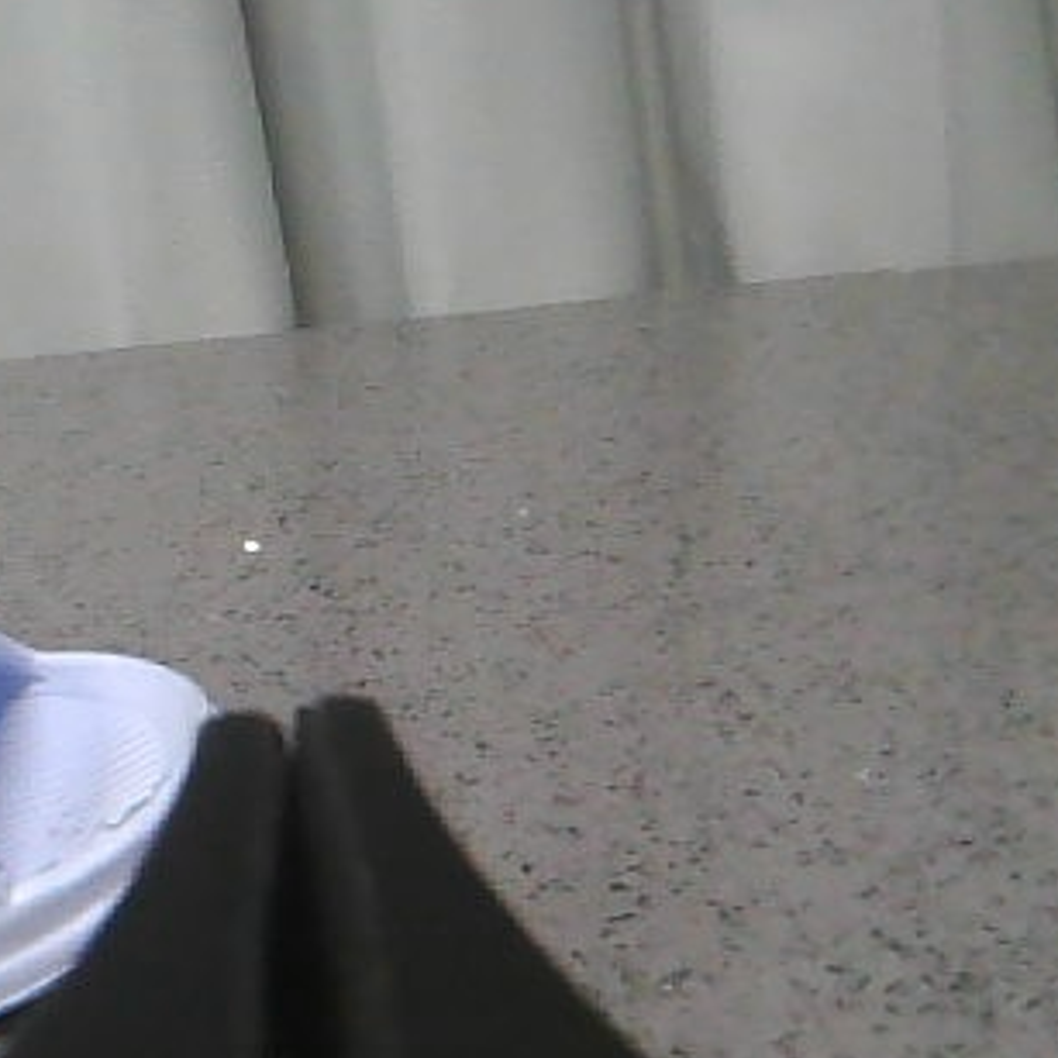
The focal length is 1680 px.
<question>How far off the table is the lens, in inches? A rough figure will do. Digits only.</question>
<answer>7</answer>
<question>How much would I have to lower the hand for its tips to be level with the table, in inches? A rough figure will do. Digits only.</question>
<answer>4</answer>
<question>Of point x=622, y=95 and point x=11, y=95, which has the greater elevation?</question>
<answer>point x=11, y=95</answer>
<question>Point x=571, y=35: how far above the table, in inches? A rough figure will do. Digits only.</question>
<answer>4</answer>
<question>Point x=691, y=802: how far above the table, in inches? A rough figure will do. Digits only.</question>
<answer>0</answer>
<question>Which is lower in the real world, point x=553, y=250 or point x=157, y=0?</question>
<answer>point x=553, y=250</answer>
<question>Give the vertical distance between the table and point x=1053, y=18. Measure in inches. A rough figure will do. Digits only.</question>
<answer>3</answer>
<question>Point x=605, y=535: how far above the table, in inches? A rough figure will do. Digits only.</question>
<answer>0</answer>
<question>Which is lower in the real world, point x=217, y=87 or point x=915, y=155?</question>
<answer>point x=915, y=155</answer>
